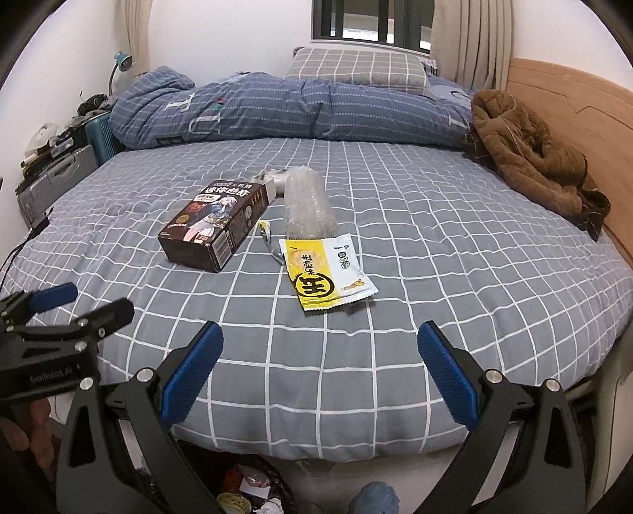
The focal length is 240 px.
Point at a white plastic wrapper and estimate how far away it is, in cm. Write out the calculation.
Position in the image: (311, 218)
Endpoints: (285, 205), (328, 201)
Size in pixels = √((328 - 285)² + (205 - 201)²) = 43 px
Actual size ≈ 6.0 cm
Depth = focal length · actual size / size in pixels = 240 · 6.0 / 43 = 33.5 cm
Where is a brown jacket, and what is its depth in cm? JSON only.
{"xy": [504, 131], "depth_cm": 54.7}
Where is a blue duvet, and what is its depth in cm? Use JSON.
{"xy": [163, 108], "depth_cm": 73.1}
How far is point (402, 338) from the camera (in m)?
0.214
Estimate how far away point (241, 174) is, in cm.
51.0
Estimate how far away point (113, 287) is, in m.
0.236
